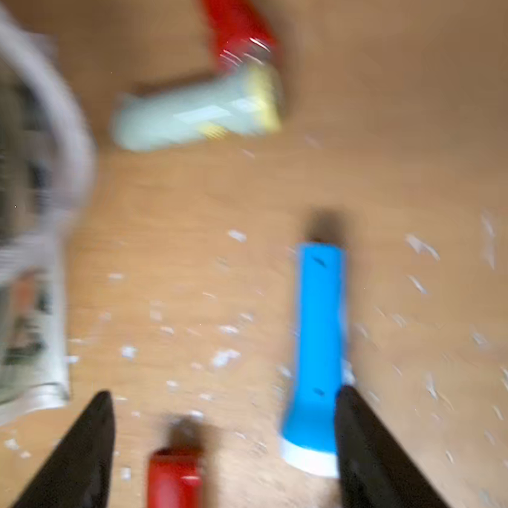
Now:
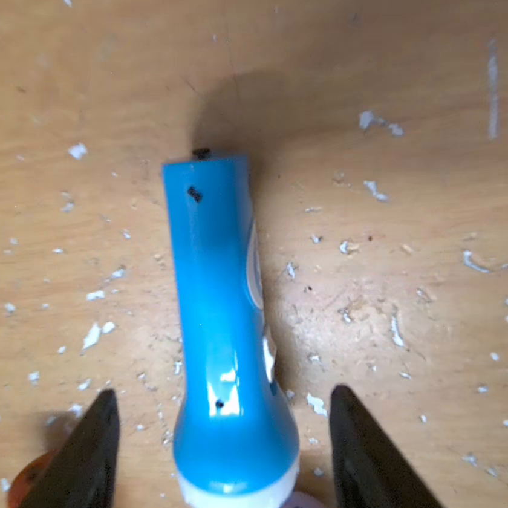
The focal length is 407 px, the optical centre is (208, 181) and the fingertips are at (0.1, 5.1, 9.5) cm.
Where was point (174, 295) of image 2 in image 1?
[286, 333]
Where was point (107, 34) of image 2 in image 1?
[267, 173]
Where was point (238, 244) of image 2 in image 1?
[338, 299]
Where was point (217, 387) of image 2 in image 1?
[319, 382]
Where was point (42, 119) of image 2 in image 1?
[217, 213]
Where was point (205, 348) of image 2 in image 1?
[312, 358]
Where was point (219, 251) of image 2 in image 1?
[328, 300]
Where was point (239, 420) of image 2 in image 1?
[327, 405]
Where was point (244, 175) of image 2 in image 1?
[343, 259]
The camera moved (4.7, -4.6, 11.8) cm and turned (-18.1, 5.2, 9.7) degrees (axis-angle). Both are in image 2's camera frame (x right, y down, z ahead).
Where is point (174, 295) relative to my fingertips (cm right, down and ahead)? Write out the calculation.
In image 1: (286, 333)
Lens distortion: small
Corrected for the turn = (286, 333) rotated by (18.1, -5.2, -9.7) degrees = (257, 186)
Shift in y = 186 - 295 = -109 px
Pixels from centre = 186 - 181 = 5 px
Depth = (focal length · move down - pixels from centre · move ahead) / shift = (407 · (-4.6) - 5 · 11.8) / (-109) = (-1872.2 - 59) / (-109) = -1931.2 / (-109) = 17.7 cm
Right of the camera ≈ -1.5 cm
Down from the camera ≈ 4.6 cm
From the fingertips = (right, down, depth) - fingertips = (-1.5, 4.6, 17.7) - (0.1, 5.1, 9.5) = (-1.6, -0.5, 8.2) cm
Would closing now pinch that exact spot? no
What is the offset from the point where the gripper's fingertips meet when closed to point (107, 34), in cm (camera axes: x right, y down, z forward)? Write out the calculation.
In image 1: (267, 173)
Lens distortion: small
Corrected for the turn = (267, 173) rotated by (18.1, -5.2, -9.7) degrees = (218, 33)
Shift in x = 218 - 107 = 111 px
Pixels from centre = 218 - 208 = 10 px
Depth = (focal length · move right - pixels from centre · move ahead) / shift = (407 · 4.7 - 10 · 11.8) / 111 = (1912.9 - 118) / 111 = 1794.9 / 111 = 16.2 cm
Right of the camera ≈ -4.0 cm
Down from the camera ≈ -5.4 cm
From the fingertips = (right, down, depth) - fingertips = (-4.0, -5.4, 16.2) - (0.1, 5.1, 9.5) = (-4.1, -10.5, 6.7) cm
Would closing now pinch that exact spot? no
